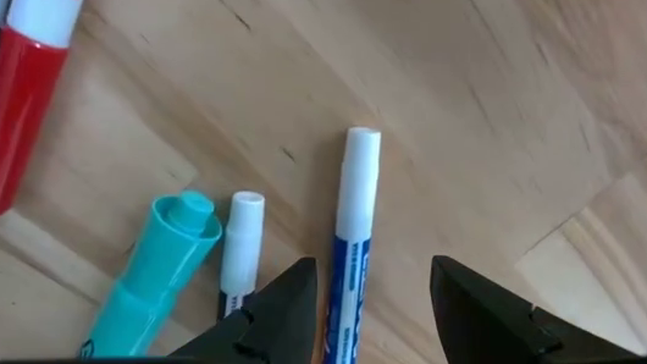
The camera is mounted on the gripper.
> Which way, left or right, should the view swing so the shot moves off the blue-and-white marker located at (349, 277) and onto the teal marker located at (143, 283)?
Left.
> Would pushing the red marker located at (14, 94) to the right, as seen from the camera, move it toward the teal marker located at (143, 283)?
Yes.
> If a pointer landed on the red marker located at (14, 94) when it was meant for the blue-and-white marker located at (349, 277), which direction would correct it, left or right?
Right.
